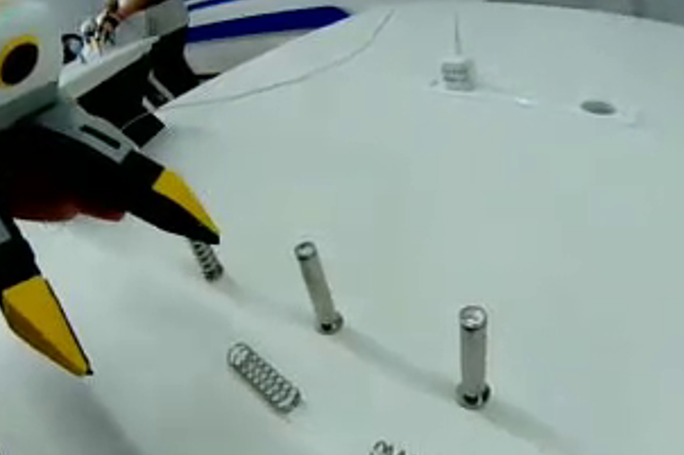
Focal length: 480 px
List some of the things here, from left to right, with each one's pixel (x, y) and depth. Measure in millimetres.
- metal spring: [204, 254], 332 mm
- metal spring: [254, 370], 266 mm
- metal cylindrical pin: [315, 281], 258 mm
- small white device: [456, 73], 506 mm
- metal cylindrical pin: [474, 392], 220 mm

